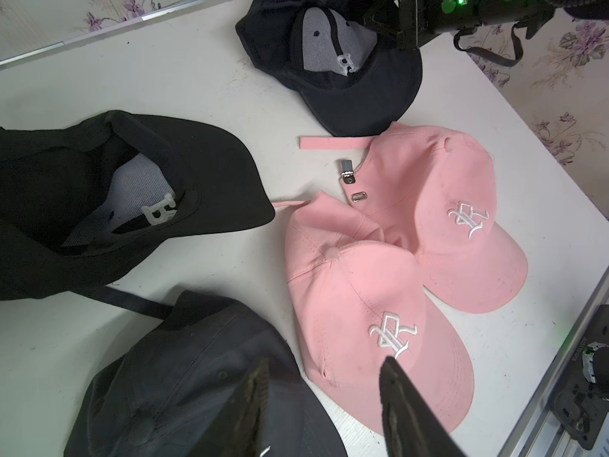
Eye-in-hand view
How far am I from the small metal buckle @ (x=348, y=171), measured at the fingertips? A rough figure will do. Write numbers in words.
thirty centimetres
